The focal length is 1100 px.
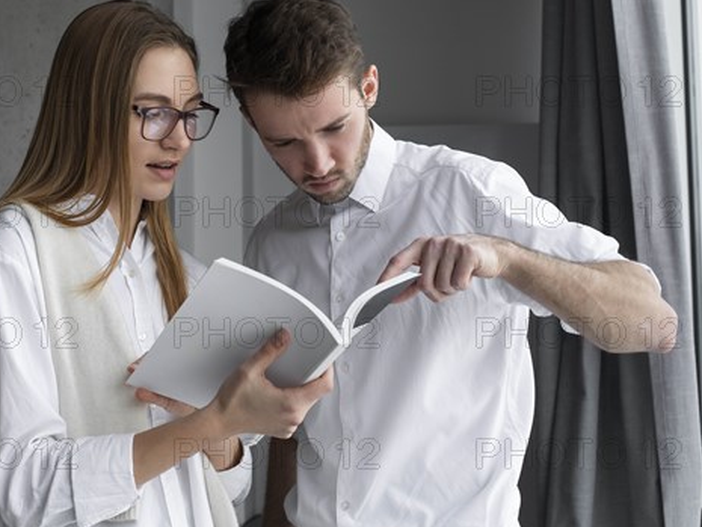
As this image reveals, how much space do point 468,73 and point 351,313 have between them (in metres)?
2.67

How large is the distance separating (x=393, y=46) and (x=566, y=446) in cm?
167

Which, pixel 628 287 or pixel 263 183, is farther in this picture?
pixel 263 183

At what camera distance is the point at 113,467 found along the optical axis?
150 cm

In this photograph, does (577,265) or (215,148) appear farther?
(215,148)

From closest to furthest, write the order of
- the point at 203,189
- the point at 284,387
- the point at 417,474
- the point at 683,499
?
the point at 284,387 → the point at 417,474 → the point at 683,499 → the point at 203,189

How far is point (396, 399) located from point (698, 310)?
1.34 metres

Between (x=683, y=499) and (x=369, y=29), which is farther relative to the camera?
(x=369, y=29)

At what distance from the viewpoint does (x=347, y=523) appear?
5.96 ft

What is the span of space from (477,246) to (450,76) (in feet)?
8.00

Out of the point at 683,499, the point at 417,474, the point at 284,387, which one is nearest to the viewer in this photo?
the point at 284,387

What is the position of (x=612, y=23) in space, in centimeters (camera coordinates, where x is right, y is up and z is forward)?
(68, 63, 290)

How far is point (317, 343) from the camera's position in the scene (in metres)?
1.41

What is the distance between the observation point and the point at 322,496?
1875 mm

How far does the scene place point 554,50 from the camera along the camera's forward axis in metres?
3.26

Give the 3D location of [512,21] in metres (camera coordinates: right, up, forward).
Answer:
(0.58, 0.86, 3.94)

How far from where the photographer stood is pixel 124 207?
170 cm

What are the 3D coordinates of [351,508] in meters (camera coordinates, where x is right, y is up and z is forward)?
(0.00, -0.40, 1.83)

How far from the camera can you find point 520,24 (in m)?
3.94

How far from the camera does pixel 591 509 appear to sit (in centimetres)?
292

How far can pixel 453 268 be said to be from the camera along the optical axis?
62.6 inches

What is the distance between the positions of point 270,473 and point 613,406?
3.99 ft

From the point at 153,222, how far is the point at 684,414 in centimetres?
137
